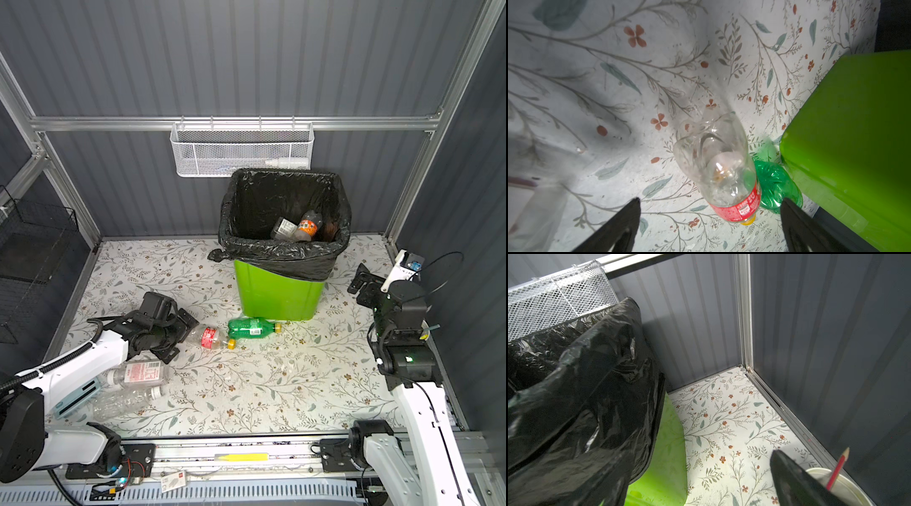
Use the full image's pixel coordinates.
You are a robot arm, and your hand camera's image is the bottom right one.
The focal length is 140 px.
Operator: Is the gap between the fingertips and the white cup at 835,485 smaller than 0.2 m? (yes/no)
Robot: no
